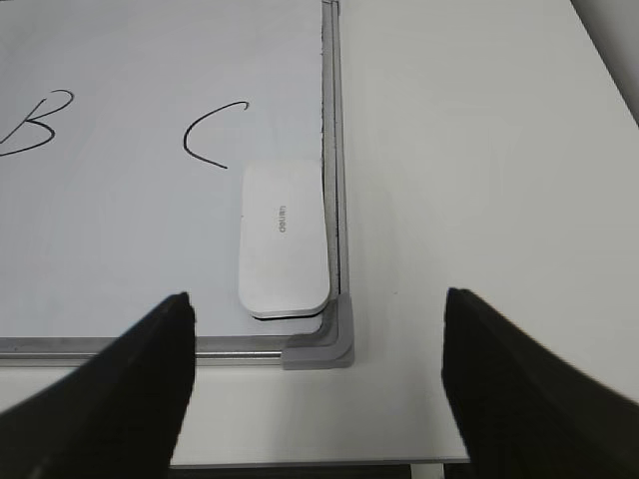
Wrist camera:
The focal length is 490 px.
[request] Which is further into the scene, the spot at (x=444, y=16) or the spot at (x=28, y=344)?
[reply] spot at (x=444, y=16)
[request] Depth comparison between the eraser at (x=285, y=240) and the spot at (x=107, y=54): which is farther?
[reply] spot at (x=107, y=54)
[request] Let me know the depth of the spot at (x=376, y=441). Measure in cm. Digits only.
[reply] 30.1
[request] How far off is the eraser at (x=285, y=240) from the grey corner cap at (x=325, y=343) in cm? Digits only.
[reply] 8.4
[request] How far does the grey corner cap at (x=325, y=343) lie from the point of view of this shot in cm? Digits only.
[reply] 32.5
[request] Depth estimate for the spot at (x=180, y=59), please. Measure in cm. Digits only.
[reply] 50.6
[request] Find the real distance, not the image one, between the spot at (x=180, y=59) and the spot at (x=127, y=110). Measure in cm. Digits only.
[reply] 8.3
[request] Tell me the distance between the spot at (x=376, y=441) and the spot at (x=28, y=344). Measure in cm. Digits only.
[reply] 24.0
